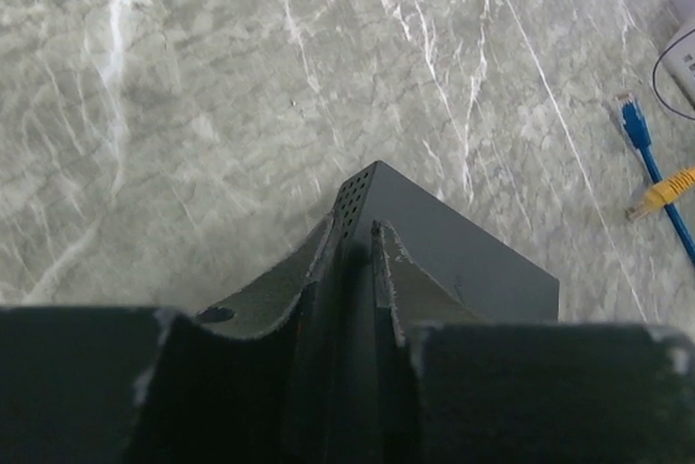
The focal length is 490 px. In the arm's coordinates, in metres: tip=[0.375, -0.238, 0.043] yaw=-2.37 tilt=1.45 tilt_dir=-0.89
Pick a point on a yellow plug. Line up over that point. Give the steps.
Yellow plug: at (662, 192)
Spot straight below the gripper: (359, 228)
Offset right in the picture ≈ 0.221 m
Offset up in the picture ≈ 0.082 m
Picture right, in the arm's axes = (cos(yaw), sin(yaw)) = (cos(-2.37), sin(-2.37)) = (-0.717, -0.697)
Picture up, in the arm's axes = (-sin(yaw), cos(yaw)) = (0.697, -0.717)
Move = offset right * picture right + offset up * picture up = 0.221 * (-0.717, -0.697) + 0.082 * (0.697, -0.717) = (-0.101, -0.213) m
Target = tip + move = (0.375, -0.238) + (-0.101, -0.213) = (0.274, -0.451) m
Distance to move = sqrt((-0.101)^2 + (-0.213)^2) = 0.236 m
Lined up before moving (within 0.02 m)? 0.236 >= 0.02, so no
